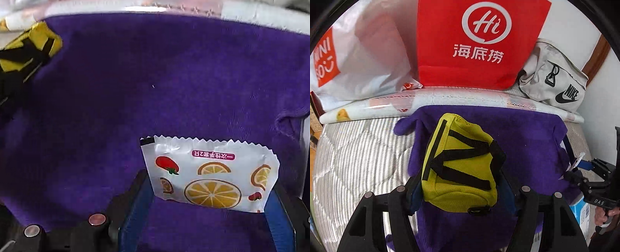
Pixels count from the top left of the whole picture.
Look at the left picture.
A string stretched from the purple towel seen at (146, 94) to the fruit-print sachet seen at (210, 173) would measure 12.1 centimetres.
Point (209, 11) and point (215, 1) are 1.6 centimetres apart.
The estimated depth of point (209, 11) from the camera is 18.5 centimetres.
A string stretched from point (226, 244) to point (35, 39) would measure 25.4 centimetres.
